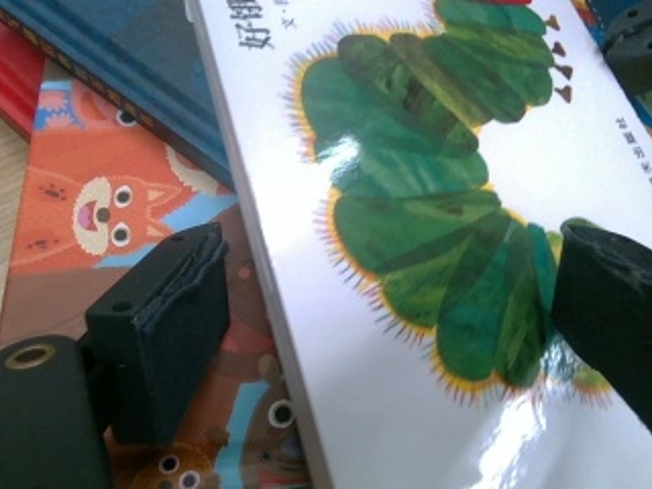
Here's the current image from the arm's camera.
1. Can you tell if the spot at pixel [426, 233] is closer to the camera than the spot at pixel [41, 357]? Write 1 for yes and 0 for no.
0
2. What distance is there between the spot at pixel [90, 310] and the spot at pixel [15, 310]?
The distance is about 4.3 centimeters.
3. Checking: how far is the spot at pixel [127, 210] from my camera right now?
The depth is 10.6 centimeters.
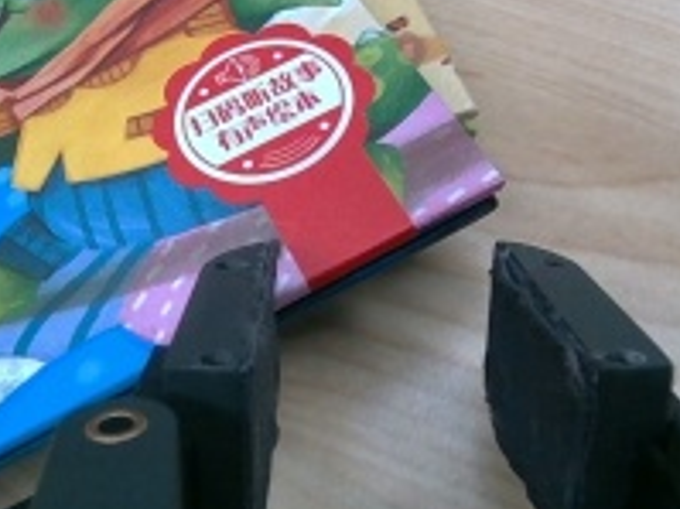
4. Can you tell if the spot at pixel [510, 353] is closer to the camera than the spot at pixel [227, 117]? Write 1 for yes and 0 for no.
1
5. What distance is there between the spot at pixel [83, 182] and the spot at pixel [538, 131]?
The distance is about 8.7 centimeters.
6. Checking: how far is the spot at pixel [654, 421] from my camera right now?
The depth is 7.1 centimeters.
